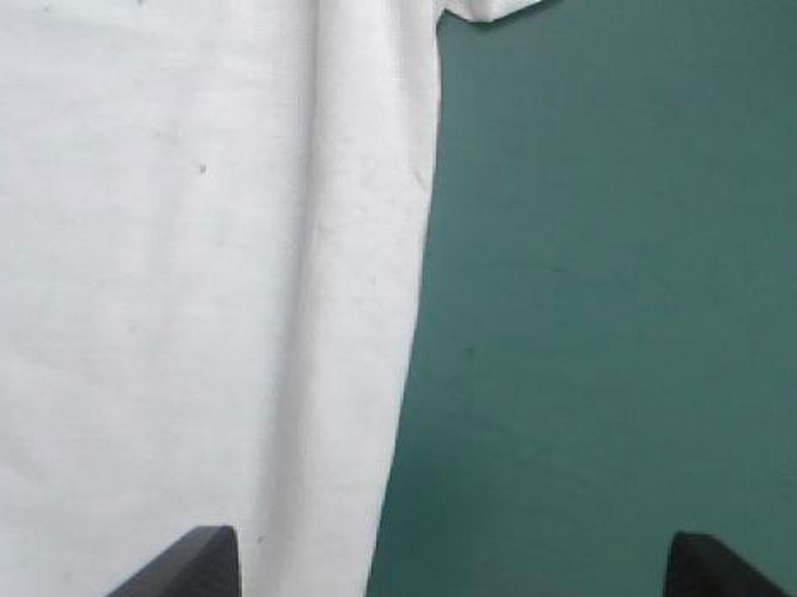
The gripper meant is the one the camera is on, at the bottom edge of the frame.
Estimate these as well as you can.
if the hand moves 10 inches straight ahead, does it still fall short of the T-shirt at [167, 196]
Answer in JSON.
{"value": false}
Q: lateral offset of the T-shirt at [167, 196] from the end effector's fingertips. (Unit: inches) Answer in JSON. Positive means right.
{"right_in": -3.3}
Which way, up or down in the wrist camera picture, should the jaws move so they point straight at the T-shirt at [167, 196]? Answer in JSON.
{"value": "up"}
